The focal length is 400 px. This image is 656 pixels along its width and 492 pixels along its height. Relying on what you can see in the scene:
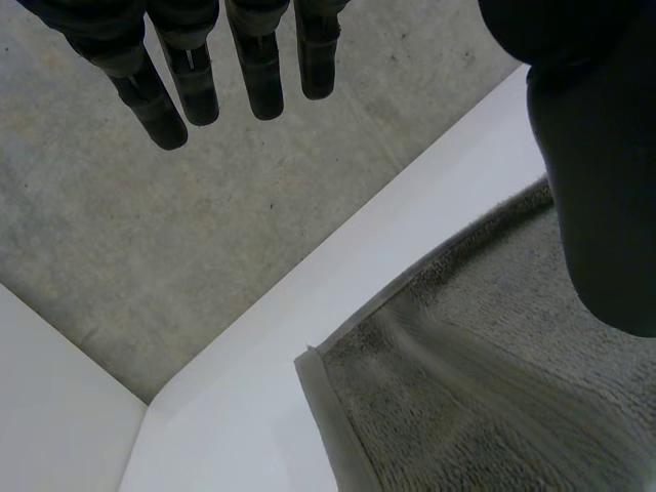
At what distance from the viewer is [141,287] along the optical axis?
0.61 m

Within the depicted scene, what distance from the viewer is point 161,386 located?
0.64 metres

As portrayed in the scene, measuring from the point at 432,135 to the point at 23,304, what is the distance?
67.4 centimetres

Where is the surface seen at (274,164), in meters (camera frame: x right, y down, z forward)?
(-0.086, -0.133, 0.630)

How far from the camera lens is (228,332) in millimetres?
625

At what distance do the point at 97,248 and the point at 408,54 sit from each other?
0.57 m

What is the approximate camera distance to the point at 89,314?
600 mm

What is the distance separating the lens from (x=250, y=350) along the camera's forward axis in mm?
490

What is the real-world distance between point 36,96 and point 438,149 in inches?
22.77

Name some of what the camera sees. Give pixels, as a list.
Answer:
- towel (492,390)

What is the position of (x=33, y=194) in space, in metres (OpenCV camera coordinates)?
(-0.414, -0.077, 0.558)

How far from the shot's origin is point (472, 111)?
0.68 metres

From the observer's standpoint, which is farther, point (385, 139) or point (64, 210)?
point (385, 139)

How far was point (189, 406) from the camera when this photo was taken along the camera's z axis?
48.3 cm

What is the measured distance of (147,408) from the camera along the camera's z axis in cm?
60.8

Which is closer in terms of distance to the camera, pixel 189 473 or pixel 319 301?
pixel 189 473

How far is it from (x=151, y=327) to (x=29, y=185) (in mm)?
263

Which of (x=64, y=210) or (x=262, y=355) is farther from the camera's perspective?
(x=64, y=210)
